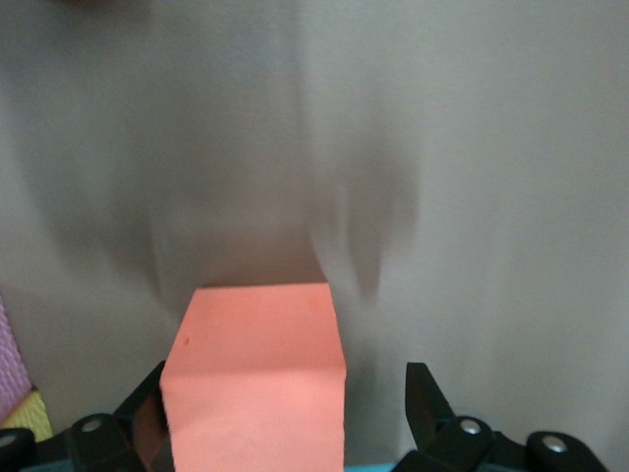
The z-distance from the camera to pixel 95,342 is eighteen centimetres.
The estimated distance from pixel 87,242 to pixel 587,188 is twenty-two centimetres.
The segment joining pixel 35,119 and pixel 95,342 has a length of ten centimetres.
The distance from the camera to pixel 258,336 comes out to fourteen centimetres.
Pixel 534,104 is at a depth of sixteen centimetres.
Pixel 518,74 and pixel 258,336 sit about fourteen centimetres from each other.
Depth comparison of pixel 35,119 and pixel 587,188: the farther is pixel 587,188.
Pixel 518,74 lies at roughly fifteen centimetres from the camera.
